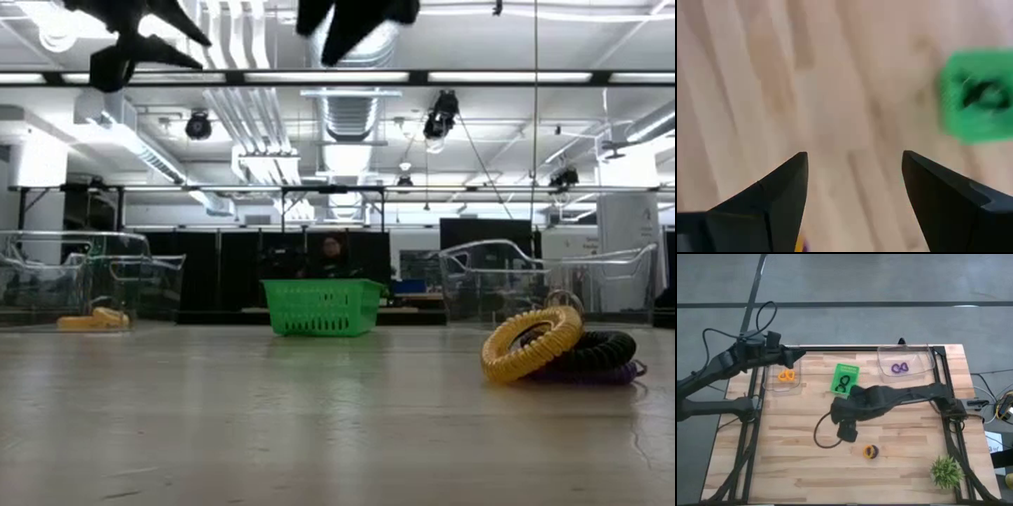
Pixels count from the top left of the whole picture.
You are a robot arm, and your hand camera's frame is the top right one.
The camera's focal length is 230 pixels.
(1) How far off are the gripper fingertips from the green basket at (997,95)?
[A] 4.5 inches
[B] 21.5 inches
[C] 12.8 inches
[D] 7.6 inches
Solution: [C] 12.8 inches
